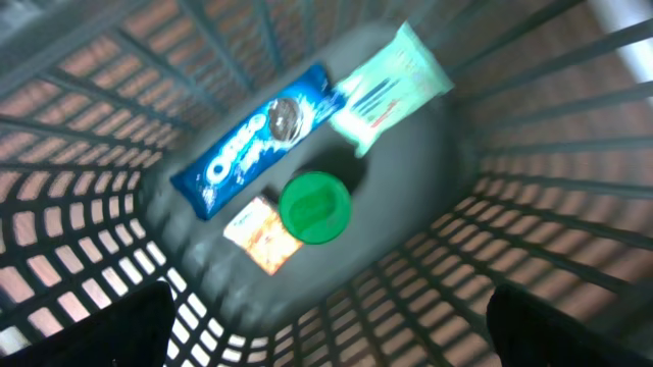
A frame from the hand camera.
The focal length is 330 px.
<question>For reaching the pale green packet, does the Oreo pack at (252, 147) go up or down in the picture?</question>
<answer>Up</answer>
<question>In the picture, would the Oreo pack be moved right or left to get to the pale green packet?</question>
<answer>Right</answer>
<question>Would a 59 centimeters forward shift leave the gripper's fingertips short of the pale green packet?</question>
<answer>No</answer>
